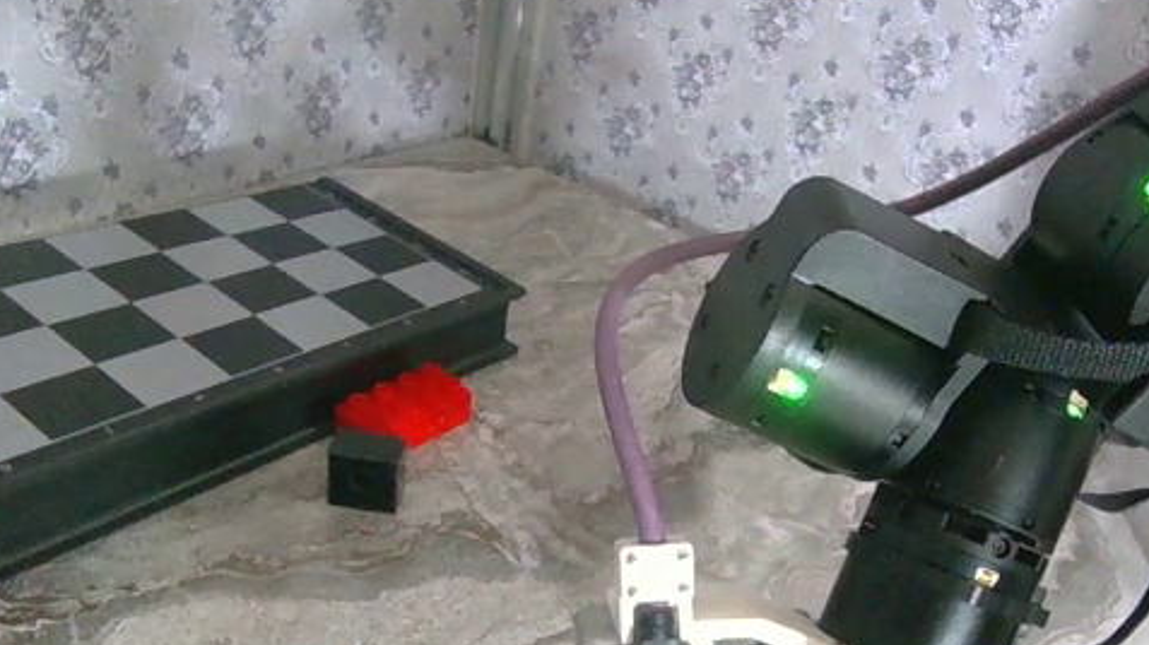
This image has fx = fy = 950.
(1) Which side of centre would the checkerboard near 37,342 appear on in a copy of this photo wrongly mirrored left-to-right once, right or left?
[A] right
[B] left
Solution: A
(2) If you stood in front of the camera looking at it, would the black block near 364,458 be on your left?
[A] no
[B] yes
Solution: A
